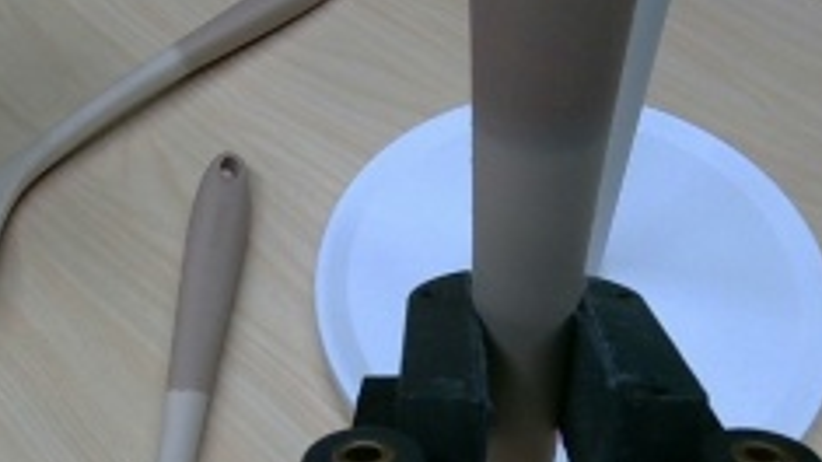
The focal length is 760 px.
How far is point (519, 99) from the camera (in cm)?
6.1
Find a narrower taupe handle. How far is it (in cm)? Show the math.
Location: (222, 204)
Endpoints: (181, 269), (237, 277)
Span in the image = sqrt((237 - 181)^2 + (277 - 269)^2) = 57 px
True span ≈ 2.2 cm
Distance = focal length * true span / span in the image = 760 * 2.2 / 57 = 29.3 cm
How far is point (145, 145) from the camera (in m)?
0.362
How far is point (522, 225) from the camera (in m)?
0.070
